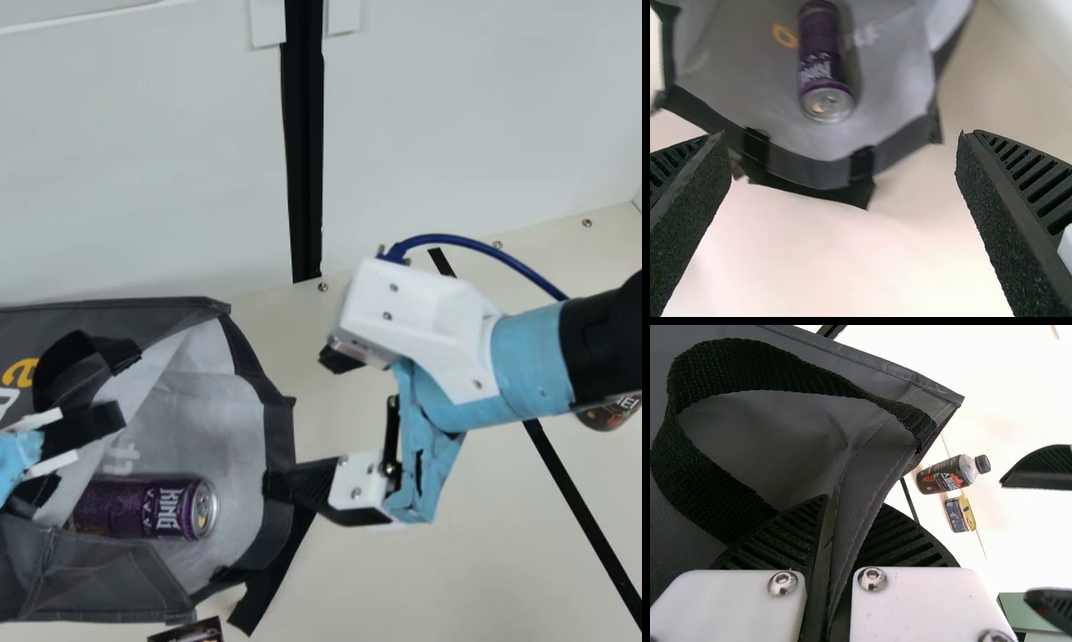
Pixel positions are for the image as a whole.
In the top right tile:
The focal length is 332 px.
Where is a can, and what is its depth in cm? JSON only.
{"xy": [823, 61], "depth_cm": 34.0}
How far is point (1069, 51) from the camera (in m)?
0.42
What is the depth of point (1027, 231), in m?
0.07
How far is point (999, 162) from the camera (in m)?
0.09
